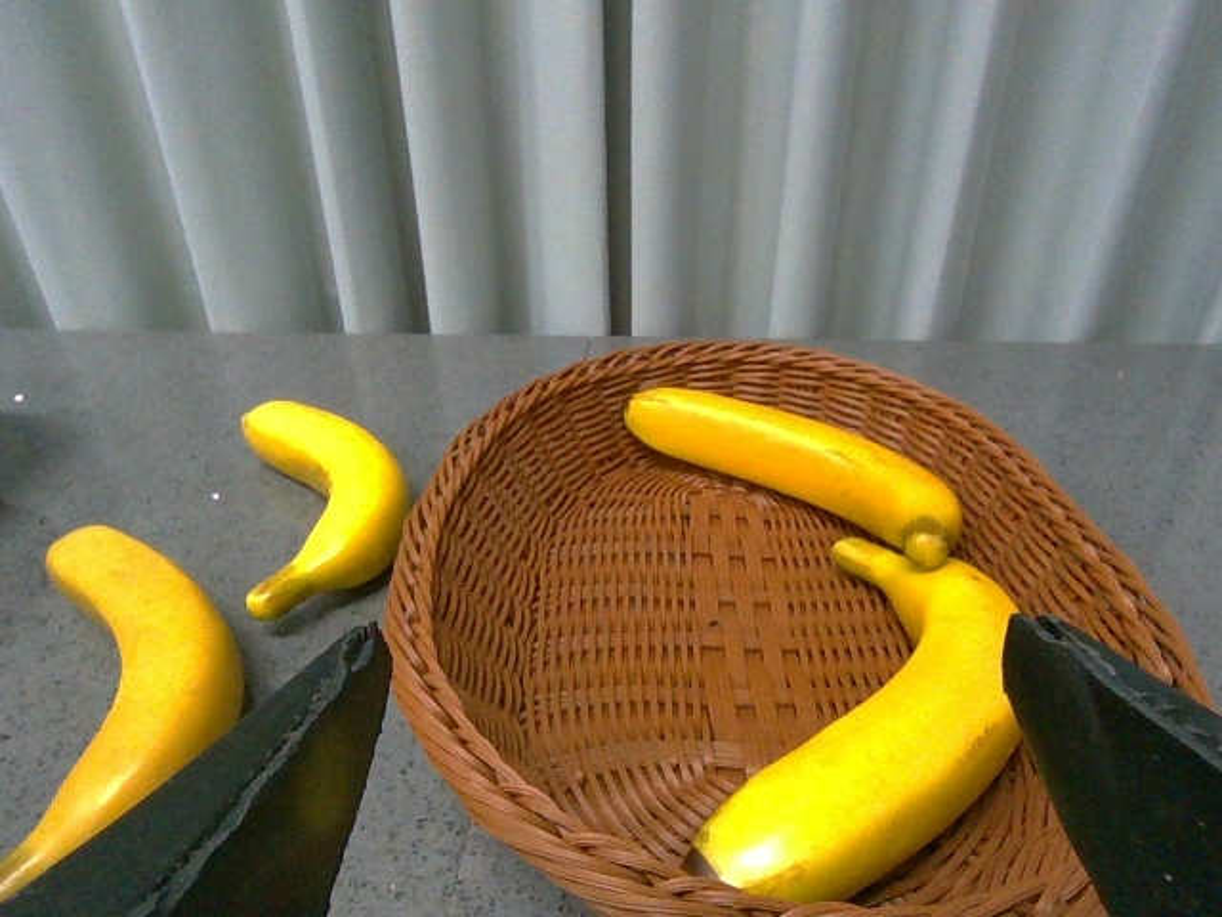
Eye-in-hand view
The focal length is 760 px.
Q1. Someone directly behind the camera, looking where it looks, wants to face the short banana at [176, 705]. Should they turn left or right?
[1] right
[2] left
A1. 2

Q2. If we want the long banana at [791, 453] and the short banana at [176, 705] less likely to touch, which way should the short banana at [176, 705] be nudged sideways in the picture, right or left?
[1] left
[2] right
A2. 1

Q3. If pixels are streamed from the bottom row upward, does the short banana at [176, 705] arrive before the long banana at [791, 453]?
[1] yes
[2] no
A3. 1

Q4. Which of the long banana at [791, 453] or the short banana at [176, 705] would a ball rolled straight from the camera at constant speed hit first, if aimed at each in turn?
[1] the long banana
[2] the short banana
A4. 2

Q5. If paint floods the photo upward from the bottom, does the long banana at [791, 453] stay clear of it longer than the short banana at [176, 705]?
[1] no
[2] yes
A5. 2

